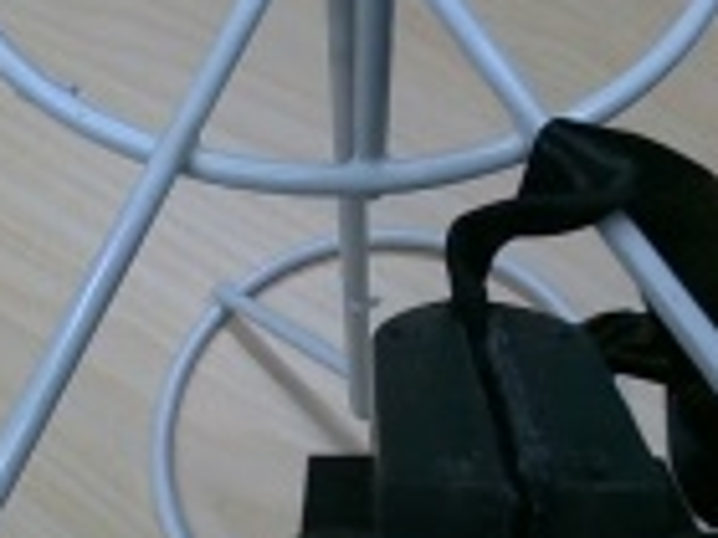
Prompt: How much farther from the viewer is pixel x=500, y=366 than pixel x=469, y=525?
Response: About 20 mm.

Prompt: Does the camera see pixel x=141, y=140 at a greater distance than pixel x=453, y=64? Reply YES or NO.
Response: NO

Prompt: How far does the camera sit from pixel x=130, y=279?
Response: Pixel x=130, y=279 sits about 351 mm away.

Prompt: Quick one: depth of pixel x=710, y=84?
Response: It's roughly 387 mm from the lens.

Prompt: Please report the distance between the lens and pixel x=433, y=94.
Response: About 387 mm.

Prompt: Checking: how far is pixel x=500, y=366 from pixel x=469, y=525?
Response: Just about 23 mm.

